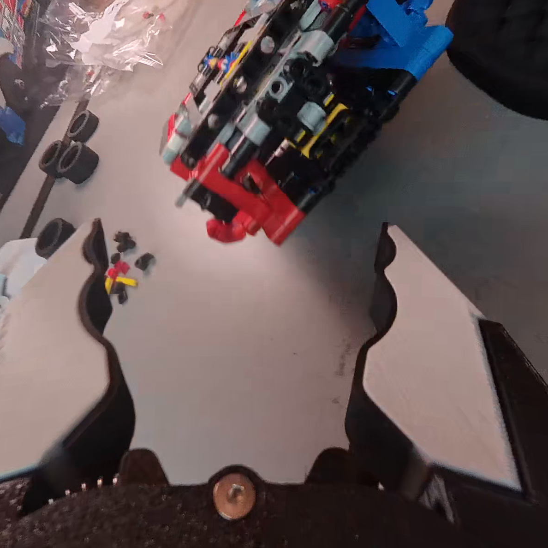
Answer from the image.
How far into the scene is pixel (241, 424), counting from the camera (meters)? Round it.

0.20m.

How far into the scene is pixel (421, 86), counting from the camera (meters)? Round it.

0.22m.

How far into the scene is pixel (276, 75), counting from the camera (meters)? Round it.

0.11m.

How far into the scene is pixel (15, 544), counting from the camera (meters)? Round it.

0.05m.

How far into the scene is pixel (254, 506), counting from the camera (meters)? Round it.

0.05m.

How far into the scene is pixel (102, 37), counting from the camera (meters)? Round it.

0.44m.

